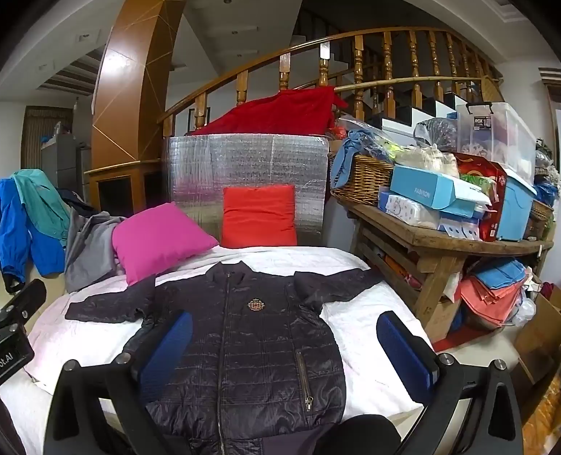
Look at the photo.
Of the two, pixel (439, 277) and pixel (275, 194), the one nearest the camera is pixel (439, 277).
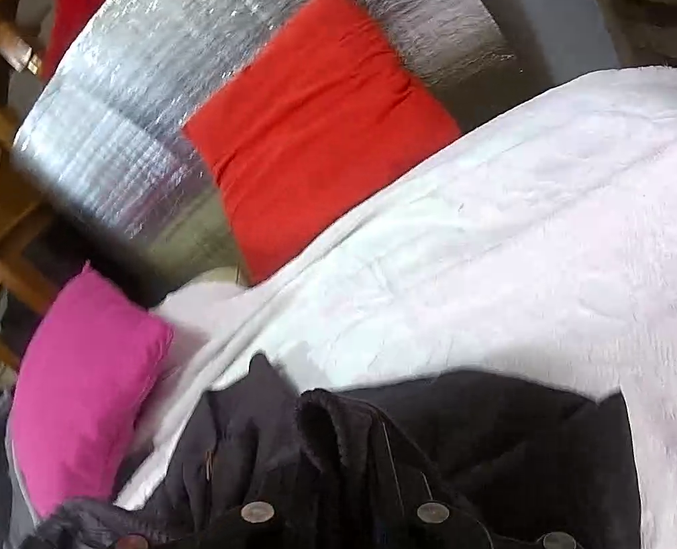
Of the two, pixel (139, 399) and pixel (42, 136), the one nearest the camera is pixel (139, 399).
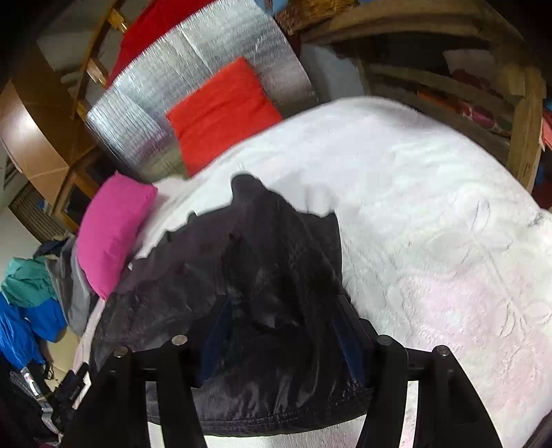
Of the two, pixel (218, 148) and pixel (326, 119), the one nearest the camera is pixel (326, 119).
